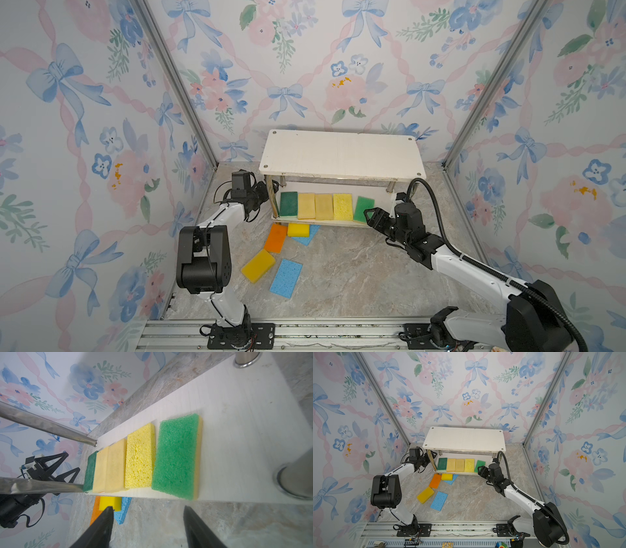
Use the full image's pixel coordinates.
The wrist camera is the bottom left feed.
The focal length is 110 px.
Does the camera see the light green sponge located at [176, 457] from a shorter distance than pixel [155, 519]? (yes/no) yes
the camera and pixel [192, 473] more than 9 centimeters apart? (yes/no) yes
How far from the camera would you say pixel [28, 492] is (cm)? 27.1 centimeters.
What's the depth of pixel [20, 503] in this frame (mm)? I'd say 290 millimeters.
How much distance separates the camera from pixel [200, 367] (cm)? Estimated at 28.4 centimeters.
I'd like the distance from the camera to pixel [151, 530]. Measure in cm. I'd estimate 25.5 centimeters.
